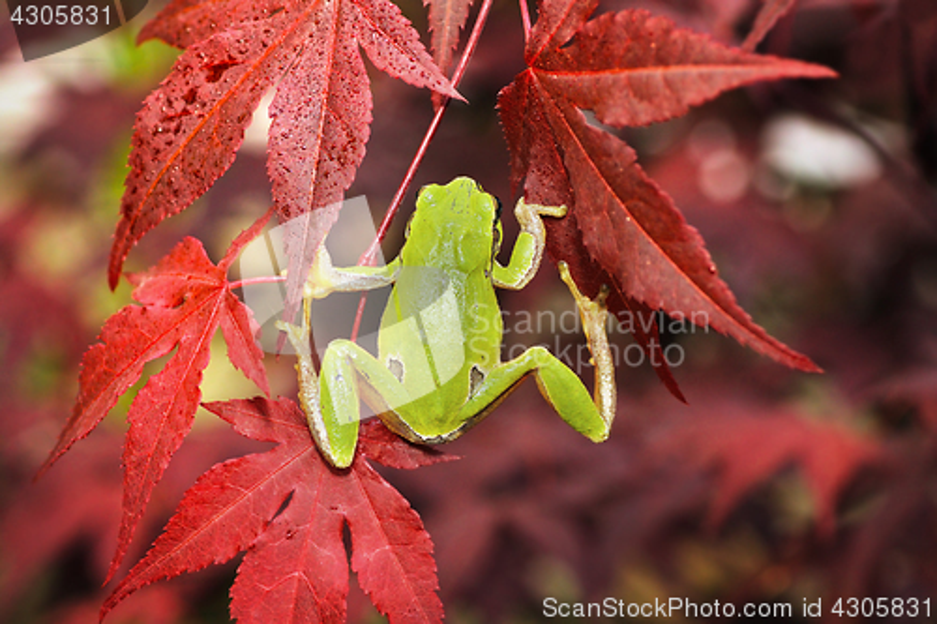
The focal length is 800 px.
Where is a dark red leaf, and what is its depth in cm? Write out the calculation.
Position in the image: (611, 171)
Edges: (570, 2), (690, 321)
Size in the image = √((690 - 570)² + (321 - 2)²) = 341 px
Real size ≈ 4.1 cm
Distance from the camera = focal length × real size / size in the image = 800 × 4.1 / 341 = 9.6 cm
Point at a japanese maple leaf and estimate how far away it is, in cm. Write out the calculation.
Position in the image: (175, 388)
Edges: (111, 572), (265, 216)
Size in the image = √((265 - 111)² + (572 - 216)²) = 388 px
Real size ≈ 5.3 cm
Distance from the camera = focal length × real size / size in the image = 800 × 5.3 / 388 = 10.9 cm
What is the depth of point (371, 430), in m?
0.123
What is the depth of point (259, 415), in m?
0.118
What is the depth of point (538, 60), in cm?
10.8
